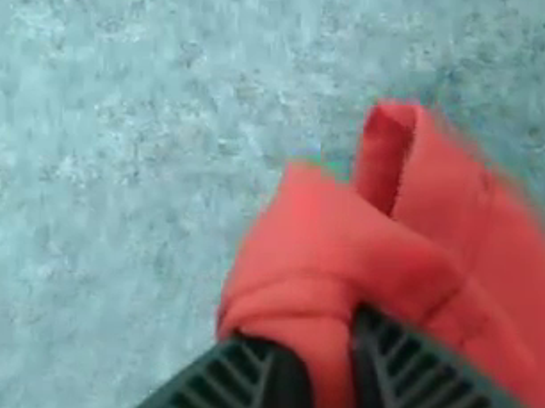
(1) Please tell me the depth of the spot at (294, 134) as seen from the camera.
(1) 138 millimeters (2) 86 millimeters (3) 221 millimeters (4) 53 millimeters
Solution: 3
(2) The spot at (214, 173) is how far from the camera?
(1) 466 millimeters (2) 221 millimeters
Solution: 2
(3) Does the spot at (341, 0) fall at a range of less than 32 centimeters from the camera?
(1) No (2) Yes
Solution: 2
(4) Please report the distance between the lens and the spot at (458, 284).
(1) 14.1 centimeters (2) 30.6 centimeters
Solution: 1
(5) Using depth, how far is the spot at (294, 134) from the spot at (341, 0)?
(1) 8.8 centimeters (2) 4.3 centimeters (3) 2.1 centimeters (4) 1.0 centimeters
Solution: 2
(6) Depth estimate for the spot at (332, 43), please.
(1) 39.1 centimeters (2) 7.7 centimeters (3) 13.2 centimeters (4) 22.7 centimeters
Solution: 4
